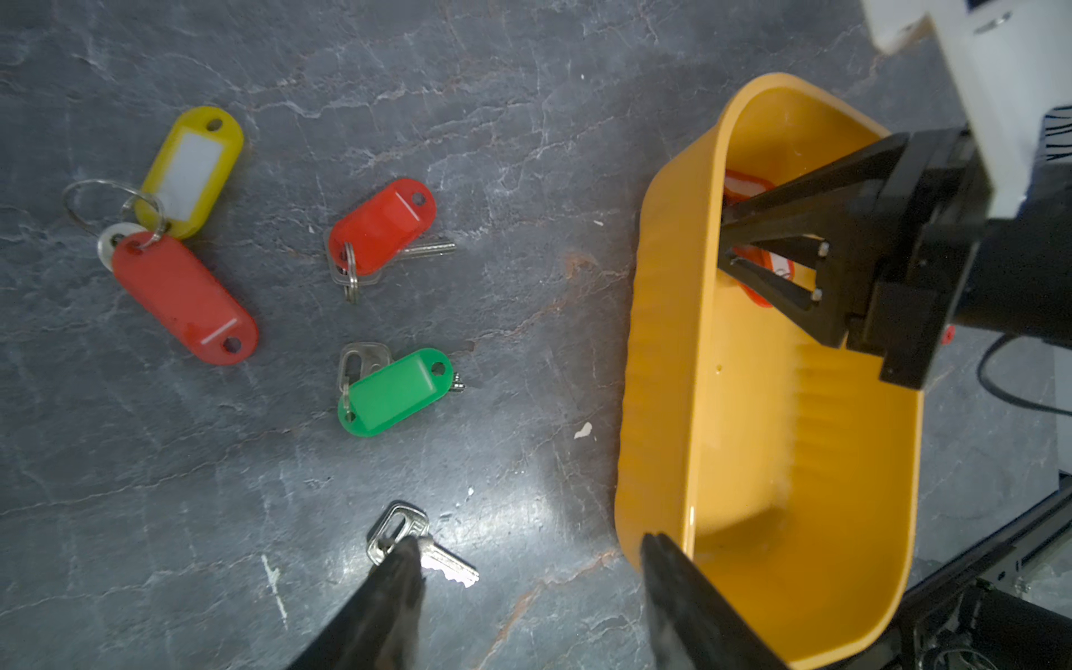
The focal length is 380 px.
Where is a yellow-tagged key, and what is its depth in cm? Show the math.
Position in the image: (202, 145)
Opposite edges: (166, 216), (221, 109)
Size in the image = sqrt((221 - 166)**2 + (216 - 109)**2) = 120 px
Physical size ~ 4.2 cm
Distance = focal length * physical size / size in the image = 380 * 4.2 / 120 = 13.3 cm
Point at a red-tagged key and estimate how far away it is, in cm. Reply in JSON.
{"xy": [162, 273], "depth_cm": 12.6}
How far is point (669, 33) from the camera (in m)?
0.222
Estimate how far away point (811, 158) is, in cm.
21.1
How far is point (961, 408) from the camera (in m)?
0.358
